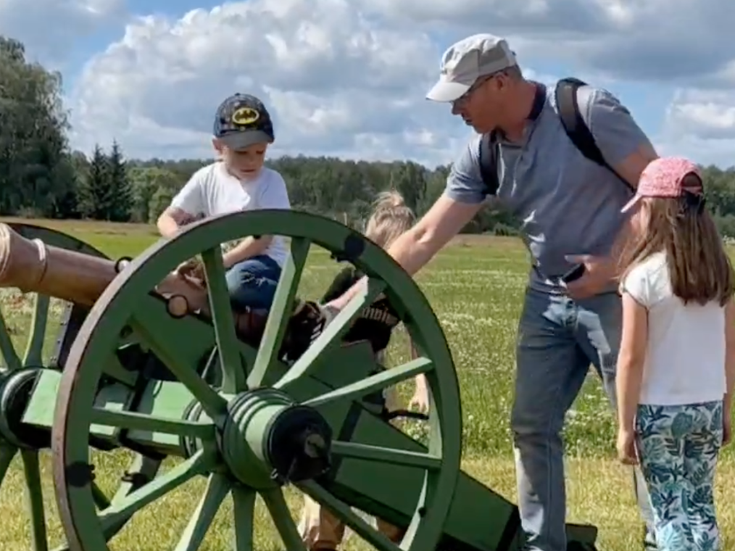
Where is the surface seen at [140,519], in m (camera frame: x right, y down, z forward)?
(-1.08, 1.16, 6.76)

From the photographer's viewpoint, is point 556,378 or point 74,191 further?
point 74,191

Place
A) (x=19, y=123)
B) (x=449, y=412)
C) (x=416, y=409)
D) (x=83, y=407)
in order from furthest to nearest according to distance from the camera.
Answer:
(x=19, y=123), (x=416, y=409), (x=449, y=412), (x=83, y=407)

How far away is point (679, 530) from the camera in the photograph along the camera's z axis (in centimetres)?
486

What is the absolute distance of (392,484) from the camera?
474 cm

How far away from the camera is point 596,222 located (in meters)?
5.16

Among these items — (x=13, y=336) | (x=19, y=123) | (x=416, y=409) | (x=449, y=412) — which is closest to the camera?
(x=449, y=412)

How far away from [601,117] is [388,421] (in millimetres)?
1298

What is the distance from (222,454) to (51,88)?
209 feet

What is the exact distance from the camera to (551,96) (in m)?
5.13

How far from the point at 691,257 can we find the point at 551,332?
0.84 meters

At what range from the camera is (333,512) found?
4460 millimetres

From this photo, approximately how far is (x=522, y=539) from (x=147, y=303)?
1822 mm

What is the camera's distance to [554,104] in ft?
16.7

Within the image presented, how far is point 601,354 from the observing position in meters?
5.19

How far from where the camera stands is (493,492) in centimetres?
510

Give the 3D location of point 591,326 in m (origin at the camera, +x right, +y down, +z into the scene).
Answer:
(0.82, 0.19, 5.20)

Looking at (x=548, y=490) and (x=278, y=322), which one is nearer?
(x=278, y=322)

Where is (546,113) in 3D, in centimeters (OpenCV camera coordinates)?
(64, -58, 510)

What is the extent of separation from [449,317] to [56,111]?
149 feet

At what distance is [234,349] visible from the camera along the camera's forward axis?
4246 mm

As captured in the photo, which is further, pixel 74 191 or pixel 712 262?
pixel 74 191

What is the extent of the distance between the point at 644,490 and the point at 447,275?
36.0 meters
